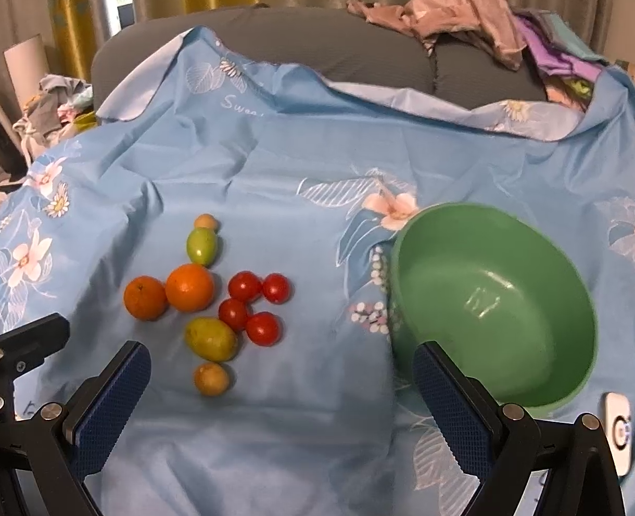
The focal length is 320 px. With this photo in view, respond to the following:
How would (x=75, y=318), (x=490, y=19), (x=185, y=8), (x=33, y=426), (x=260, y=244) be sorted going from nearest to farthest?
(x=33, y=426) < (x=75, y=318) < (x=260, y=244) < (x=490, y=19) < (x=185, y=8)

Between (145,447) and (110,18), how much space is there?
1226 millimetres

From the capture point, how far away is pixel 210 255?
310 mm

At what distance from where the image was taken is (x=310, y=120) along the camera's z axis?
0.558 meters

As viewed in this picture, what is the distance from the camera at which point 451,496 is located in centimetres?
17.9

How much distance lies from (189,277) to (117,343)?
9.7 cm

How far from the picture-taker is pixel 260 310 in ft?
0.946

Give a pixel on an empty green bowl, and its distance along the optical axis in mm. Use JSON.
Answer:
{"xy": [492, 306], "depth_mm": 295}

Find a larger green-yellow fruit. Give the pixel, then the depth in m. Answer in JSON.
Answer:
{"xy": [211, 337], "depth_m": 0.237}

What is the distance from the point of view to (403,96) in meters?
0.545

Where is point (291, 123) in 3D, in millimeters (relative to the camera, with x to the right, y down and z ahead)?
(-43, -244, 543)

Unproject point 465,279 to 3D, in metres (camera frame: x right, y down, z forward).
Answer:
(0.156, 0.023, 0.311)

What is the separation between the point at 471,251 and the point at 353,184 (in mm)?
158

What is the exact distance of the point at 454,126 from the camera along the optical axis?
0.552 meters

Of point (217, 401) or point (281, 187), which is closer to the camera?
point (217, 401)

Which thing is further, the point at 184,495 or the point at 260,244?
the point at 260,244

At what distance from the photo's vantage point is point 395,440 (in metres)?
0.211

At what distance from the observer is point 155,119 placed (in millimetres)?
513

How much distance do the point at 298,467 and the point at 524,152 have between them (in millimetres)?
579

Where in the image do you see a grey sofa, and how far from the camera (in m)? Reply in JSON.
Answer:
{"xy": [325, 46], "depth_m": 0.523}
